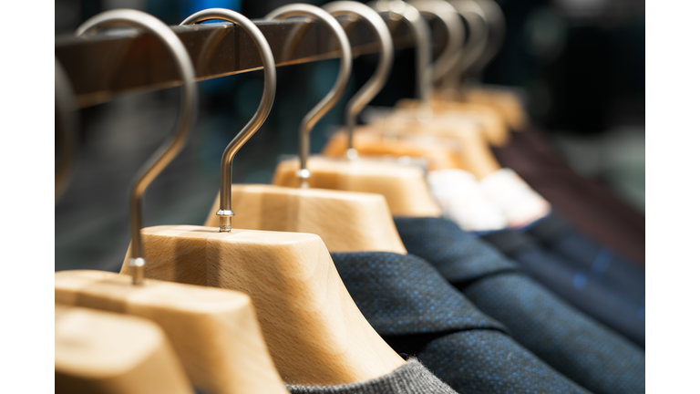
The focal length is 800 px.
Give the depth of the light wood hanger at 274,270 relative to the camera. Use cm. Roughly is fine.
34cm
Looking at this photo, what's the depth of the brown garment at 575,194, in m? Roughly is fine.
0.74m
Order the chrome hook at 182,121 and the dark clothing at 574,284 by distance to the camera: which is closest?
the chrome hook
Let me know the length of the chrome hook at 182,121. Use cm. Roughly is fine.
10cm
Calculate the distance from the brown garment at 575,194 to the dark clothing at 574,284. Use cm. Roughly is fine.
19cm
